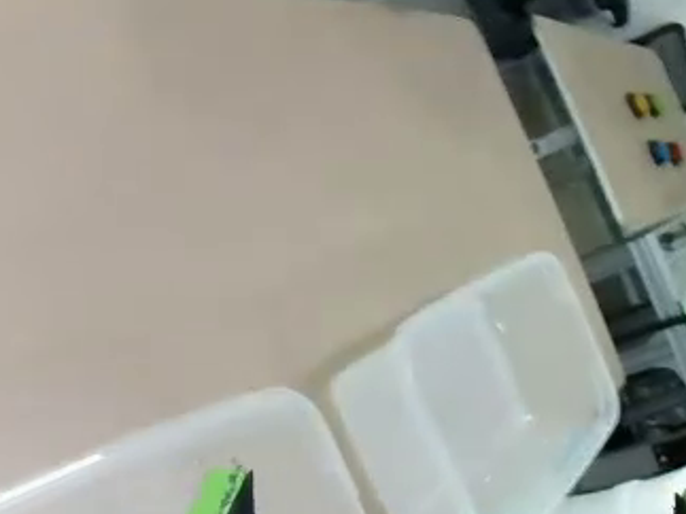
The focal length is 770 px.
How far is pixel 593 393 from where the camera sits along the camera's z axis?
0.805 m

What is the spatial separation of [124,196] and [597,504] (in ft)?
2.266

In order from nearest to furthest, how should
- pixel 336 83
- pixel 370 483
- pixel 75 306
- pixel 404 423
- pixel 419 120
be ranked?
pixel 75 306, pixel 404 423, pixel 370 483, pixel 336 83, pixel 419 120

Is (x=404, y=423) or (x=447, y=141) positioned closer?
(x=404, y=423)

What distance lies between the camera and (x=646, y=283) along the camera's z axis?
1.819 m

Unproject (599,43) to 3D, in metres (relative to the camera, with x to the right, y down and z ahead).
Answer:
(0.743, -0.639, 2.125)

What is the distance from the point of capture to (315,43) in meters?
0.821

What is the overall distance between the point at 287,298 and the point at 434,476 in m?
0.195

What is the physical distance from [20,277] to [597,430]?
589mm

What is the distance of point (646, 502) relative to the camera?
855mm

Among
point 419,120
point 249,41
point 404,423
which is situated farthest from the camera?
point 419,120

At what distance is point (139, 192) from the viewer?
58.2 centimetres

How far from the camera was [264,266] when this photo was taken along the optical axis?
0.647 meters

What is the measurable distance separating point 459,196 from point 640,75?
1.699 meters

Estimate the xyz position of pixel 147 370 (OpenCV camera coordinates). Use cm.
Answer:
(-13.9, 7.9, 53.0)

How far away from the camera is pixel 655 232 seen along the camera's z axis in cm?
189.2

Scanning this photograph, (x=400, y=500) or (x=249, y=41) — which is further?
(x=249, y=41)

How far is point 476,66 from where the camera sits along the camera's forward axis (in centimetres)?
109.6

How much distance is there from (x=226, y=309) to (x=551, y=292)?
38.0 cm

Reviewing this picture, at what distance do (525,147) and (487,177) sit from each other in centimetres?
15.6

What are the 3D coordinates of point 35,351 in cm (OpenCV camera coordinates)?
(-20.1, 5.9, 47.3)

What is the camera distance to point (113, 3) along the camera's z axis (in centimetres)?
63.2

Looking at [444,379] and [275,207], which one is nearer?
[275,207]
